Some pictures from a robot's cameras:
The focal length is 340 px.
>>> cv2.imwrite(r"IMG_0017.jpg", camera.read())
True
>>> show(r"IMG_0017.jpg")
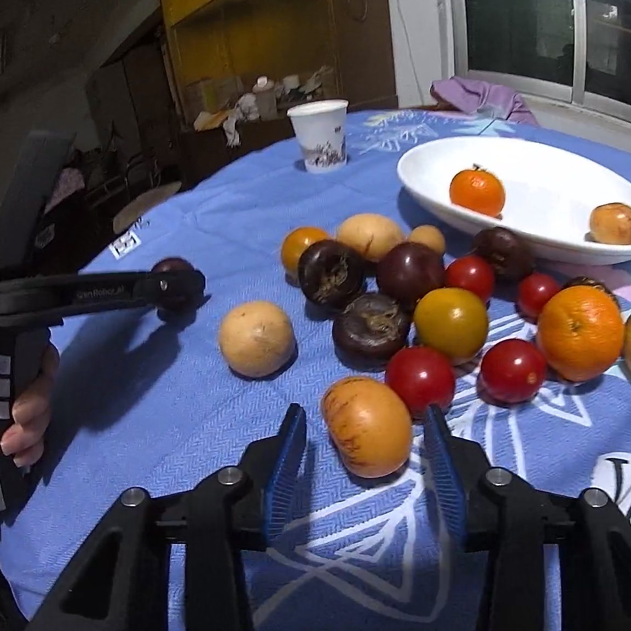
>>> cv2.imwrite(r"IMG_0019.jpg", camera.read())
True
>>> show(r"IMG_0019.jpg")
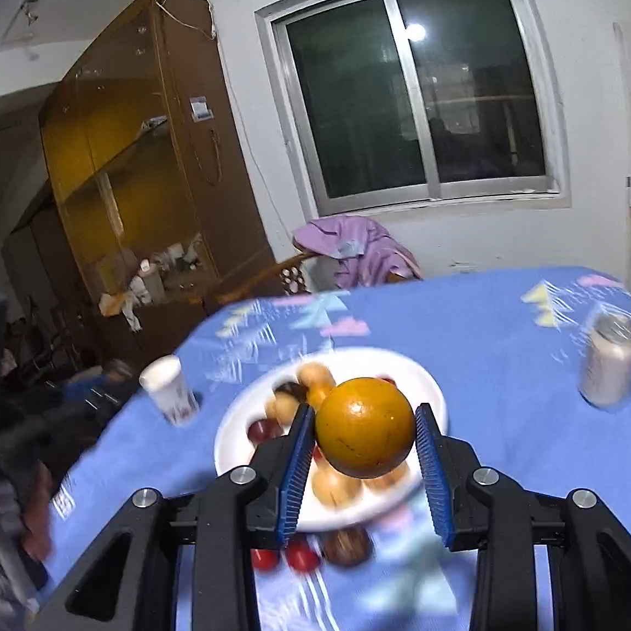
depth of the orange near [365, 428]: 11 centimetres.
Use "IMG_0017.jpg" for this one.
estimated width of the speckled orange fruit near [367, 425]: 3 centimetres.
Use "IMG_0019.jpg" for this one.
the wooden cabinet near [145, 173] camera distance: 139 centimetres.
